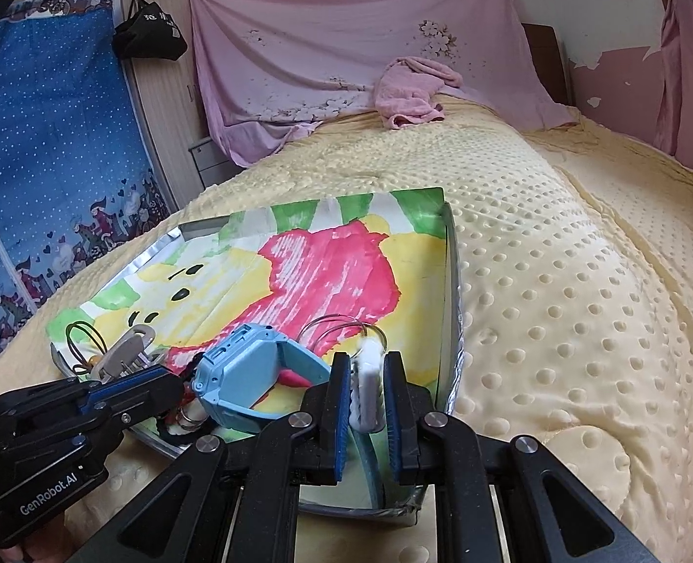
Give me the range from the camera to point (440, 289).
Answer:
Somewhere near 198 millimetres.
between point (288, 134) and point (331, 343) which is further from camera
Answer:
It's point (288, 134).
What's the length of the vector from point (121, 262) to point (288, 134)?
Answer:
Straight line: 886 millimetres.
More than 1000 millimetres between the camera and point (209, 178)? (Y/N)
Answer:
Y
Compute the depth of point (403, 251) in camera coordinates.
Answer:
Roughly 243 millimetres.
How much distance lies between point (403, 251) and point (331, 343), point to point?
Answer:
Roughly 103 millimetres in a straight line.
